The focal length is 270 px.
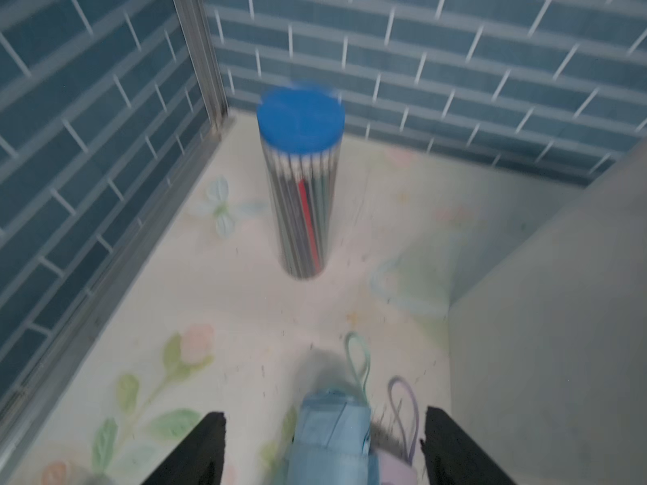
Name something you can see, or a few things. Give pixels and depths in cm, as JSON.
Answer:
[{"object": "blue umbrella", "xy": [331, 436], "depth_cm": 21.4}]

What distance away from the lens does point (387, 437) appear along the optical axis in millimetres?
276

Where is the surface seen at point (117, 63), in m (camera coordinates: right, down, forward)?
(-0.273, -0.220, 0.374)

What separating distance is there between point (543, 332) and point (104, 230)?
0.525 meters

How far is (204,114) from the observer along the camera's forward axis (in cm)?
55.2

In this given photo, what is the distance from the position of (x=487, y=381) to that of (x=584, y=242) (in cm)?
13.7

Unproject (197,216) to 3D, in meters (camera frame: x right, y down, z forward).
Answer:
(-0.193, -0.035, 0.418)

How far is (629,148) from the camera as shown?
1.436 ft

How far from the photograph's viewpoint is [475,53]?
0.406 metres

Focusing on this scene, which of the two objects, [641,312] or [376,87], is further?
[376,87]

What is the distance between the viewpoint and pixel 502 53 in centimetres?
39.7

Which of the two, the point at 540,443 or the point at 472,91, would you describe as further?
the point at 472,91

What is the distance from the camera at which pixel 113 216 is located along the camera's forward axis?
40.9 cm

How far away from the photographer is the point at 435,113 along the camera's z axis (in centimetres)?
48.2

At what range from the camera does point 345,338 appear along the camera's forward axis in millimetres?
329

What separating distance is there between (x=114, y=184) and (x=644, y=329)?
1.798ft

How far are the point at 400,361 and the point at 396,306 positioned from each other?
6.6 cm

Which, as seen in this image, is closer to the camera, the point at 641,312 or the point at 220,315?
the point at 641,312
